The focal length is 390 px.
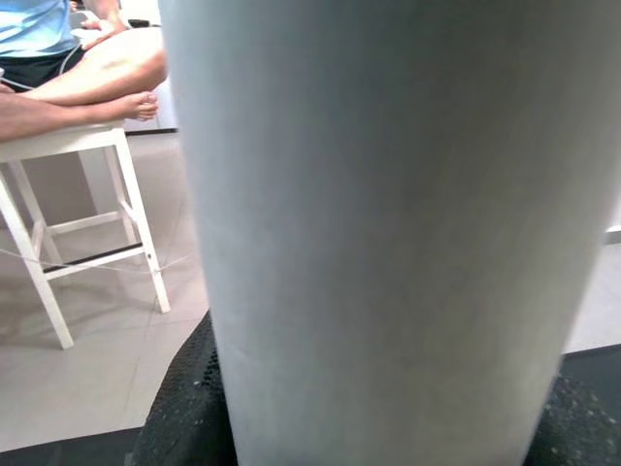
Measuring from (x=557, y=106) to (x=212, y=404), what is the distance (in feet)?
0.203

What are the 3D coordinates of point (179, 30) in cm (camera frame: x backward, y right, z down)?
(-5.0, -1.7, -2.5)

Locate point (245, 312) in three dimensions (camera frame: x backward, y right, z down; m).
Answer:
(-0.060, -0.010, 0.013)

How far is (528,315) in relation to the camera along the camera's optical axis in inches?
2.13

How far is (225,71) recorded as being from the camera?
0.155 ft

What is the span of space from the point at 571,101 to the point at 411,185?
20 millimetres

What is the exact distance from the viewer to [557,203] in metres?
0.048

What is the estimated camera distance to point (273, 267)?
0.054 metres

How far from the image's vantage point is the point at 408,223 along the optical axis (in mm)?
48

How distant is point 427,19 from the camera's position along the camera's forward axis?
41 millimetres

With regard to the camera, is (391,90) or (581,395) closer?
(391,90)

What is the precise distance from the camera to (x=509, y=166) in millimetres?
45

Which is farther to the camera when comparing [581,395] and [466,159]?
[581,395]

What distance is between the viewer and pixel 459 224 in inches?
1.87

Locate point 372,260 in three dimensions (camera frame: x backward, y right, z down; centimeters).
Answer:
(-5.0, 0.8, 0.4)

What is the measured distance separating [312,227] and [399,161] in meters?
0.013

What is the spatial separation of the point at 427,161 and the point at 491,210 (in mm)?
10

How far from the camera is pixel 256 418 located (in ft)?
0.198

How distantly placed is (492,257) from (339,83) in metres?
0.029

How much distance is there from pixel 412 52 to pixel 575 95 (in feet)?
0.063
